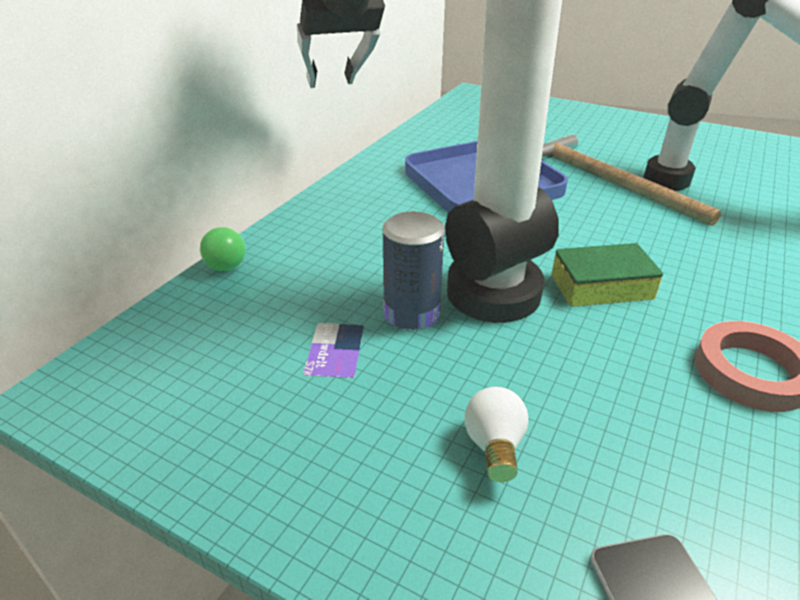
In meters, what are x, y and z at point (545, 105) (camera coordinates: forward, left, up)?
(0.578, -0.141, 0.188)

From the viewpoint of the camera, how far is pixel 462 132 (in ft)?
3.800

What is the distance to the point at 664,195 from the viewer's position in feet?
2.969

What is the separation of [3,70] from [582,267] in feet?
2.100

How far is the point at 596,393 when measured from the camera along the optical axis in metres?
0.602

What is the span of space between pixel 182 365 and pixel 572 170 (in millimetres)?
716

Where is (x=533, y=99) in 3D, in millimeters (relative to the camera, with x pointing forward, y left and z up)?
(561, -126, 189)

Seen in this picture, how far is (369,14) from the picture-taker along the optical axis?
0.776 meters

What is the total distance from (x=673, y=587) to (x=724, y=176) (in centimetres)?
78.7

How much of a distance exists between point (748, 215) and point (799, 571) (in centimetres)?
59.7

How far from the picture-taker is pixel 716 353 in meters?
0.614

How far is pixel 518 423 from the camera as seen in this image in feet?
1.685

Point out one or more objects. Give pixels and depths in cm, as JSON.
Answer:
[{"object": "ball", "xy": [222, 249], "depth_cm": 73.7}, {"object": "can", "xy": [412, 269], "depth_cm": 62.4}]

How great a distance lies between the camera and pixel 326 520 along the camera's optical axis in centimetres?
48.7

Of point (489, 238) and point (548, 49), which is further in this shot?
point (489, 238)

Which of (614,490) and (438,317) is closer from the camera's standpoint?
(614,490)

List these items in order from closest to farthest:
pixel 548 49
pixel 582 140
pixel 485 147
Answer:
1. pixel 548 49
2. pixel 485 147
3. pixel 582 140

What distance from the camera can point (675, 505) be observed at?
49.9cm
